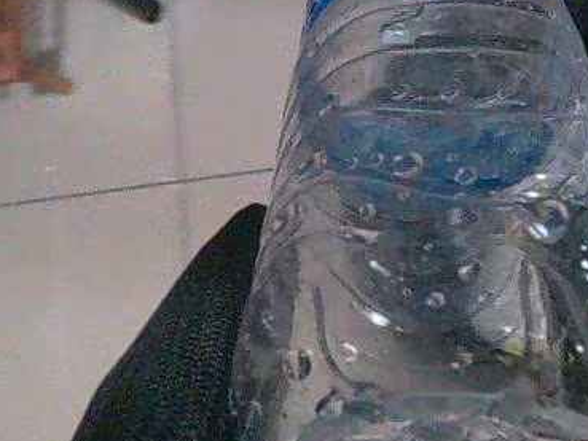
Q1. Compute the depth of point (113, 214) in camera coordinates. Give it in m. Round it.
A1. Point (113, 214) sits about 0.72 metres away.

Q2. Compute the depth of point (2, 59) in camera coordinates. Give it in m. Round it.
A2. Point (2, 59) sits about 0.64 metres away.

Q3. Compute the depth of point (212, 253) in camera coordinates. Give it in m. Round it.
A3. Point (212, 253) sits about 0.08 metres away.

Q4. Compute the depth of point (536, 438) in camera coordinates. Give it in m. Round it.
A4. Point (536, 438) sits about 0.06 metres away.

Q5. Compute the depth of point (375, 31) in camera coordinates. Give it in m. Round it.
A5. Point (375, 31) sits about 0.10 metres away.

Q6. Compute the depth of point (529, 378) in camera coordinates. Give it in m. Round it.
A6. Point (529, 378) sits about 0.06 metres away.

